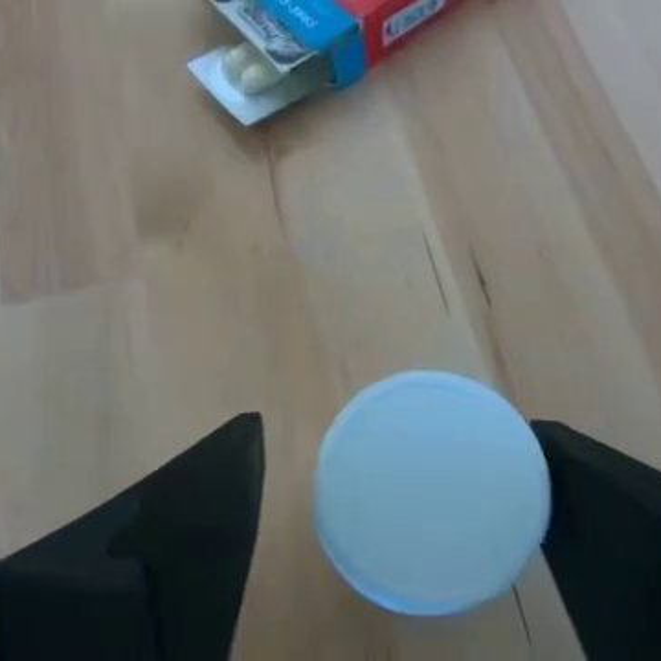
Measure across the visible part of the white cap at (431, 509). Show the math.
Physical span: about 4.5 cm
Edge pixels: (431, 371), (431, 616)
Apparent span = 616 - 371 = 245 px
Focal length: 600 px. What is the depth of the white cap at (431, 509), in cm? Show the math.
Distance from the camera = focal length * physical span / apparent span = 600 * 4.5 / 245 = 11.0 cm
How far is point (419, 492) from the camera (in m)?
0.111
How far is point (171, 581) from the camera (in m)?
0.063
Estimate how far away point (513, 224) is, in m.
0.209
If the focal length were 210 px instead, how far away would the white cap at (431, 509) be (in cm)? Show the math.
Distance from the camera = focal length * physical span / apparent span = 210 * 4.5 / 245 = 3.9 cm
